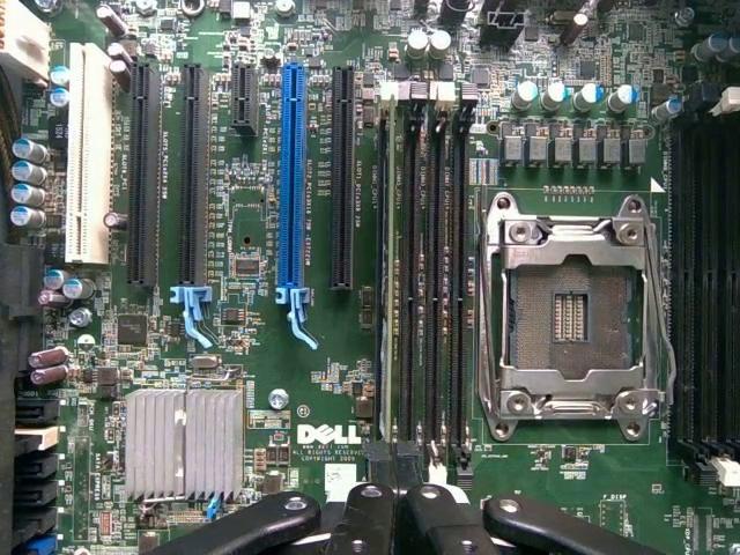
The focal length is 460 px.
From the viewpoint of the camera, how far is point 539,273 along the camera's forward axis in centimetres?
18.9

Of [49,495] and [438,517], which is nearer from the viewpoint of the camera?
[438,517]

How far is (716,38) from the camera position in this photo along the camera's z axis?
188mm

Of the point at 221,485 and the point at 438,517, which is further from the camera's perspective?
the point at 221,485

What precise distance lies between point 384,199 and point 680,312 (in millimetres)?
134

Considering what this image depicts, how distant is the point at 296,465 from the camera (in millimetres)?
190

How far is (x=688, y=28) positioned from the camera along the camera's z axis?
196 mm

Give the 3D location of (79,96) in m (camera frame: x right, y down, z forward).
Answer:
(-0.114, -0.073, 0.177)

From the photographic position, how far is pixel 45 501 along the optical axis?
0.18 m

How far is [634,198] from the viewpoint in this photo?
0.633 feet

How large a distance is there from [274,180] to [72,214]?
7.9 centimetres

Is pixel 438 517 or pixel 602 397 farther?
pixel 602 397

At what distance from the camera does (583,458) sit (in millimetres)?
192

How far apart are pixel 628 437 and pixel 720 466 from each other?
0.03 metres

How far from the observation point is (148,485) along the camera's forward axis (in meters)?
0.18

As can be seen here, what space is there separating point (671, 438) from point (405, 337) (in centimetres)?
12.2

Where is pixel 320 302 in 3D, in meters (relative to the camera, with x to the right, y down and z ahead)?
(-0.020, 0.008, 0.191)
